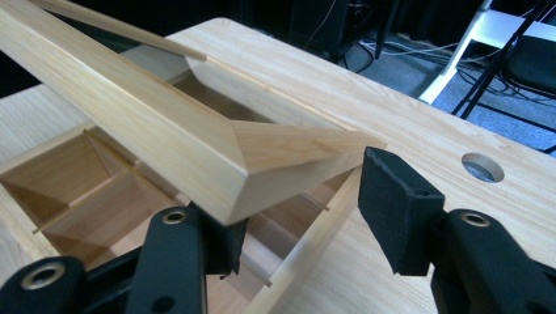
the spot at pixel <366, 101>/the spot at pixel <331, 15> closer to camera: spot at pixel <366, 101>
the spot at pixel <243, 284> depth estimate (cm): 23.4
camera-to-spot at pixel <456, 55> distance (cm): 148.9
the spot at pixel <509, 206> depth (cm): 31.5
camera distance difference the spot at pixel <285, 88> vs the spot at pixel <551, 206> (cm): 12.2
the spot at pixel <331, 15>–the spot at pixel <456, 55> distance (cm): 70.4
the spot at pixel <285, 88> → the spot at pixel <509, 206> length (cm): 32.0
